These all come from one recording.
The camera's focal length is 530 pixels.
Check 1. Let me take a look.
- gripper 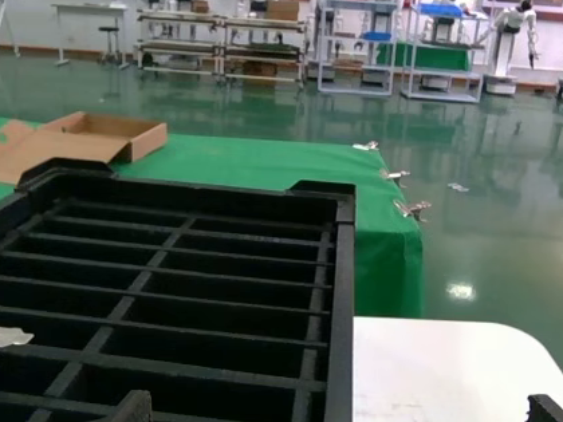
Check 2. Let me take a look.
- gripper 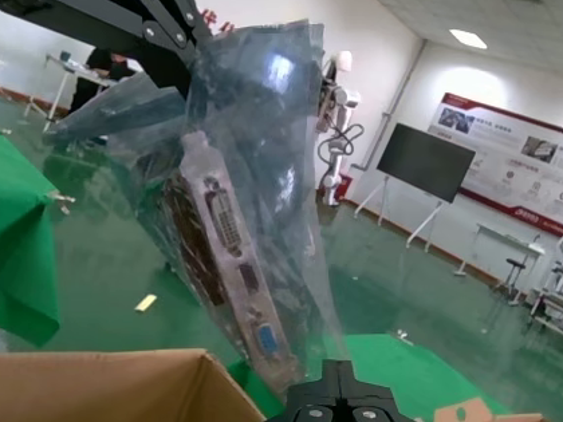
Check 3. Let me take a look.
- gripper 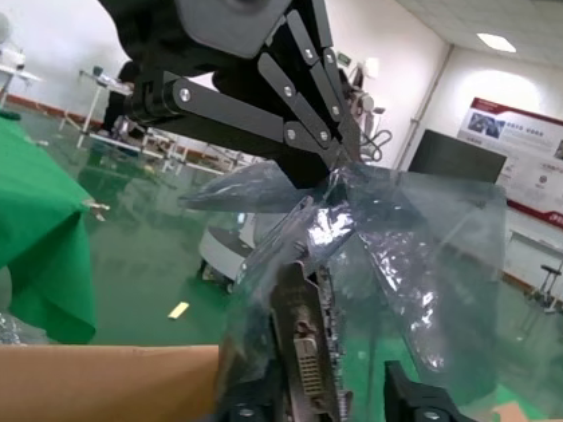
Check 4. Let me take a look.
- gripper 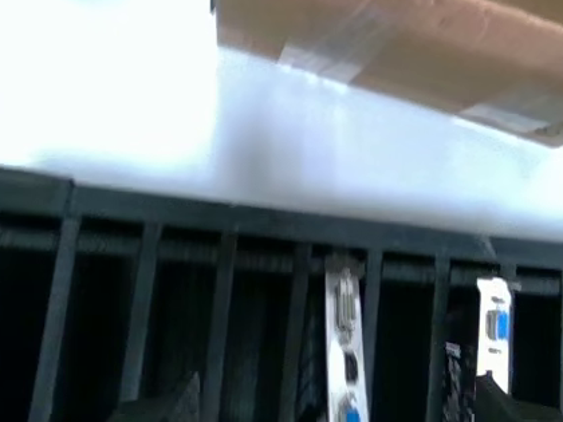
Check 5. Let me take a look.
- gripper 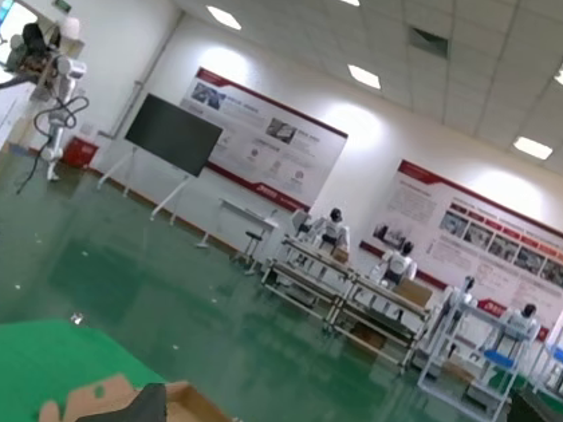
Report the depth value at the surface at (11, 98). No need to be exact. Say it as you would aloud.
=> two hundred ninety-one centimetres
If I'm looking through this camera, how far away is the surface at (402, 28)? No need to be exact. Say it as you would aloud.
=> five hundred ninety-nine centimetres
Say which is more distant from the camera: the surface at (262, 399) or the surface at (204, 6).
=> the surface at (204, 6)
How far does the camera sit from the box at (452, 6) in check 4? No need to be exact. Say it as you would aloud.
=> twenty-eight centimetres
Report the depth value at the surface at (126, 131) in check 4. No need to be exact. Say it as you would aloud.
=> forty centimetres
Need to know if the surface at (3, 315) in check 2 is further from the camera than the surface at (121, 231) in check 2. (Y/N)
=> N
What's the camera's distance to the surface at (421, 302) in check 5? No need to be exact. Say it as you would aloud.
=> six hundred sixty-seven centimetres
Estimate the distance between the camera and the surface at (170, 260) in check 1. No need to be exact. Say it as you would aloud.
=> forty-seven centimetres
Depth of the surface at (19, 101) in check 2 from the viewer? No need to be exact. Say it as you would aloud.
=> six hundred ten centimetres
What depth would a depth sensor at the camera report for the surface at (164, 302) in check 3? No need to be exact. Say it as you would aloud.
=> two hundred seventy-one centimetres
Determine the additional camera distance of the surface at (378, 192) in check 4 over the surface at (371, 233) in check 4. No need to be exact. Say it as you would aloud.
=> sixteen centimetres
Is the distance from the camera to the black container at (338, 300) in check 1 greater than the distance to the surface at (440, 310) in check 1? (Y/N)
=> N
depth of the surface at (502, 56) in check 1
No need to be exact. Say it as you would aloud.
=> five hundred sixty-seven centimetres
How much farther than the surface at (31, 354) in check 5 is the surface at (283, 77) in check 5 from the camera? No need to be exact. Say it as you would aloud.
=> seven hundred seventy-three centimetres
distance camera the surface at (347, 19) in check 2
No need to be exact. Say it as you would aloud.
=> eight hundred forty-eight centimetres
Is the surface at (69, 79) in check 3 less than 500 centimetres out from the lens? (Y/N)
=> N
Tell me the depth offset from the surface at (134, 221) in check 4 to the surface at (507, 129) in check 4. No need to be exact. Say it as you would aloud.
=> eighteen centimetres
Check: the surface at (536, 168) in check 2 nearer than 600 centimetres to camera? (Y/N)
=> N
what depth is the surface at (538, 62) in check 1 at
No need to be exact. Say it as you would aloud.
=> five hundred eighty-eight centimetres
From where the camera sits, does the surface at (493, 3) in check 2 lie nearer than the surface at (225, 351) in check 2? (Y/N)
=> N
